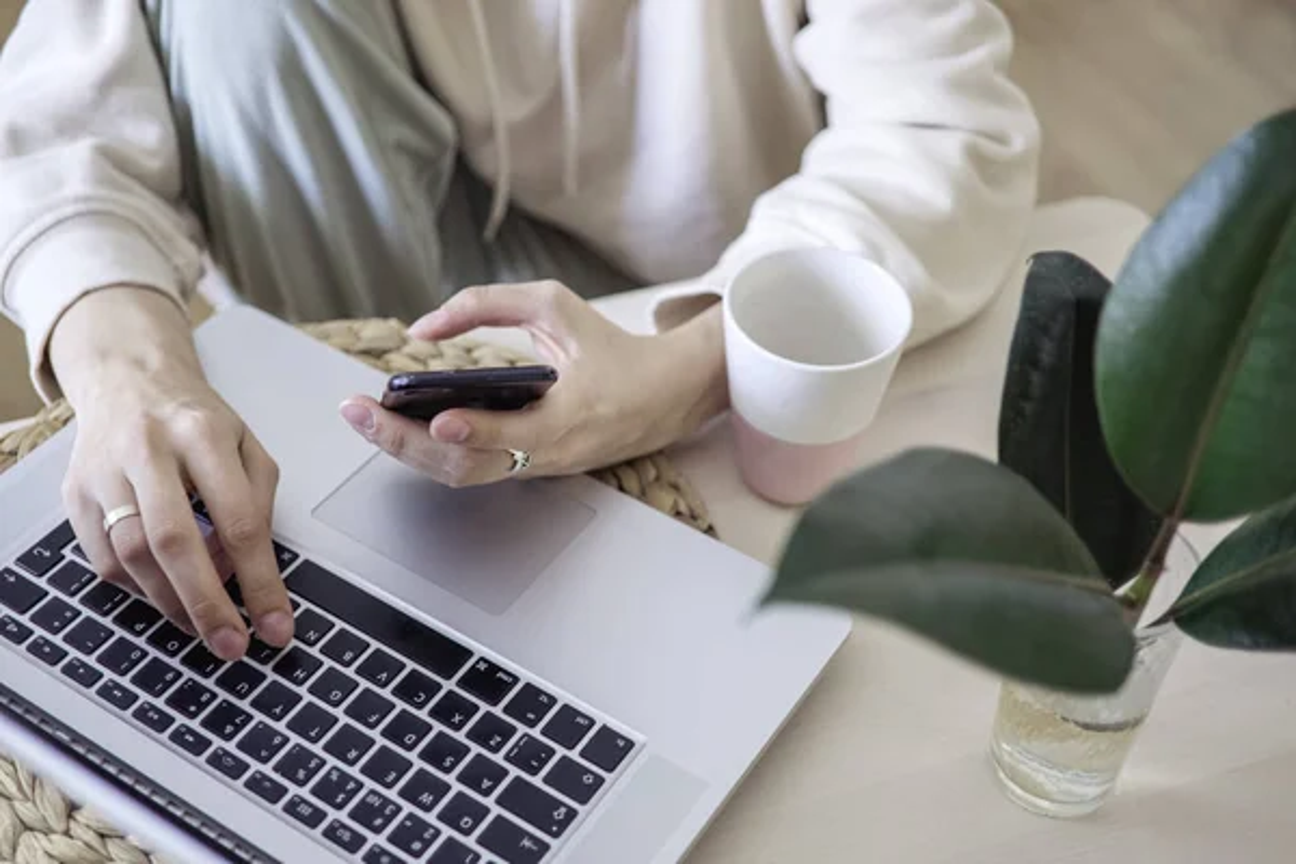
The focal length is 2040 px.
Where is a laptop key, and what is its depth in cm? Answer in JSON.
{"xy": [379, 621], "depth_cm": 88.8}
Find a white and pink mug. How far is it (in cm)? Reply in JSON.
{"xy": [808, 366], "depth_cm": 90.6}
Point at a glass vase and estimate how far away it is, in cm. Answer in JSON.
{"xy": [1085, 726], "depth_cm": 81.8}
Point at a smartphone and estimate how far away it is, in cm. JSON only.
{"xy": [467, 389], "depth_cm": 87.9}
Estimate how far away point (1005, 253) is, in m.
1.08
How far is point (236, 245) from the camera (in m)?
1.15
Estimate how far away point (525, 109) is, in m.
1.21
